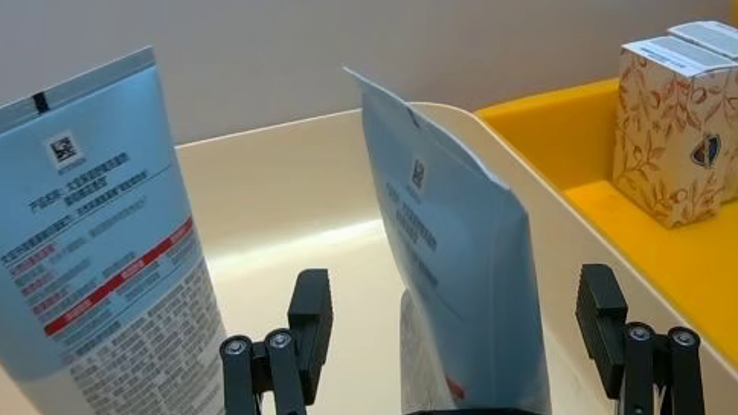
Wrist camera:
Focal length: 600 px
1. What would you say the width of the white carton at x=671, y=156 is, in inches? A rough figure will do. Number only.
3
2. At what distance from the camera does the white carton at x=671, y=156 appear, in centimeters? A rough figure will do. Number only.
34
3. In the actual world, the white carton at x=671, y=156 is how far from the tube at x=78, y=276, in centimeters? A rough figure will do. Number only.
30
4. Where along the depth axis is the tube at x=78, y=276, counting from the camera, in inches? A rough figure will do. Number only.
6
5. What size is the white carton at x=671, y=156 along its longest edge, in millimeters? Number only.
107
